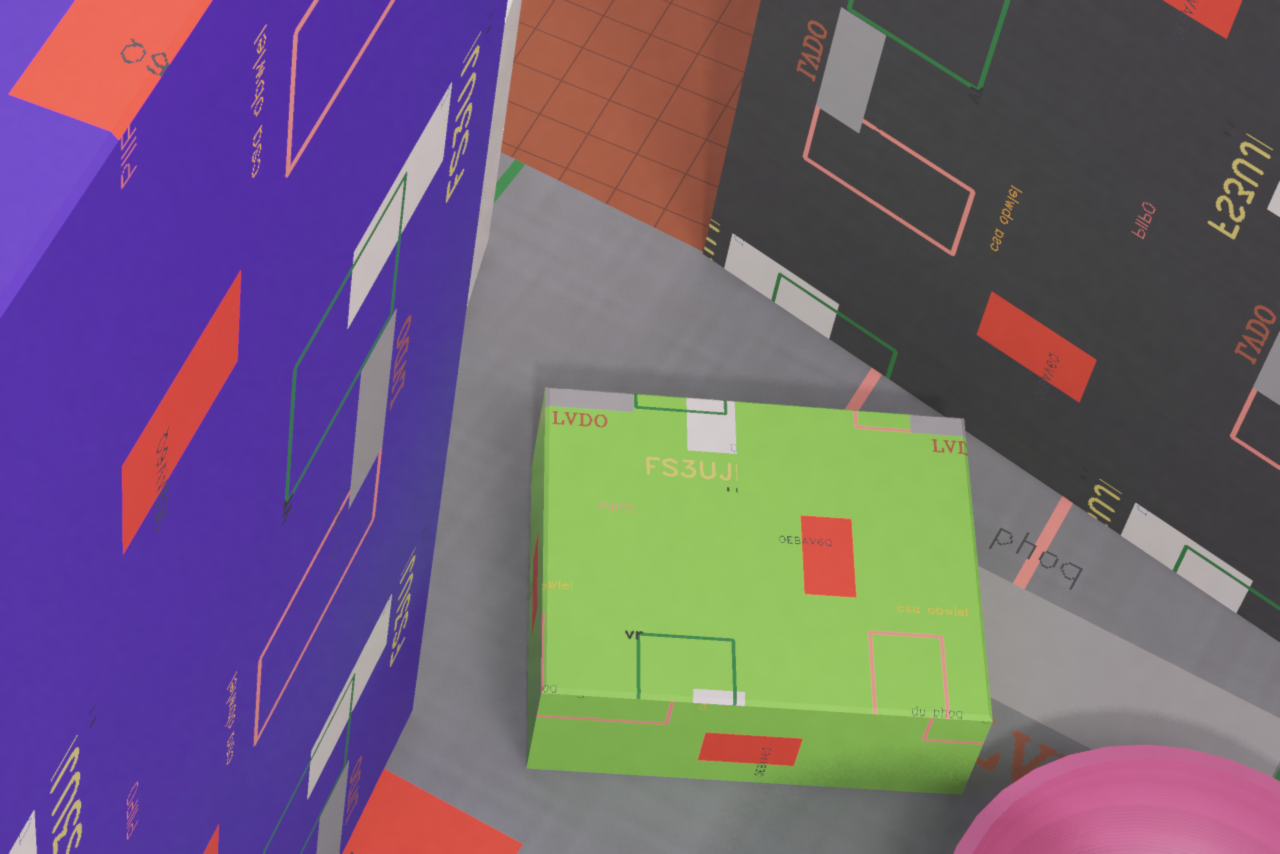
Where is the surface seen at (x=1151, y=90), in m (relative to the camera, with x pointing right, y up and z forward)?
(0.090, 0.059, 0.526)

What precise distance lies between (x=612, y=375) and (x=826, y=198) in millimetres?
58

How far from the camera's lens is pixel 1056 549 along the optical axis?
1.973ft

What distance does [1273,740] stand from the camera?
22.83 inches

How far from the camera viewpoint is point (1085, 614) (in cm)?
59.2

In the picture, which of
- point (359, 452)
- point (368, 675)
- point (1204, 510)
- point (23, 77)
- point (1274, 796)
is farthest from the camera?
point (1204, 510)

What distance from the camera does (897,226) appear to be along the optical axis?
0.591 metres

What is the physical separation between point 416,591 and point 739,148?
0.140m

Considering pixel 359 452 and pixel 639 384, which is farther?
pixel 639 384

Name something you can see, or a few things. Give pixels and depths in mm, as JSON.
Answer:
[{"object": "box", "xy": [754, 594], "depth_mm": 551}]

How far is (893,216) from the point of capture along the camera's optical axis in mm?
590

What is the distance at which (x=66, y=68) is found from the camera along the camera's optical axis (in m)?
0.272

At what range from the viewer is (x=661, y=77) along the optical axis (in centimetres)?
66.8

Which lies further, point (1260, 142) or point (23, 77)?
point (1260, 142)

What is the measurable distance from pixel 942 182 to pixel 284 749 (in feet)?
0.638

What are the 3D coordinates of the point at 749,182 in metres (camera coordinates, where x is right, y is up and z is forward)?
(0.022, 0.050, 0.612)

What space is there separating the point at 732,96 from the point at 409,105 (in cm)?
29.8

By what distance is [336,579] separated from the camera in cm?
44.0
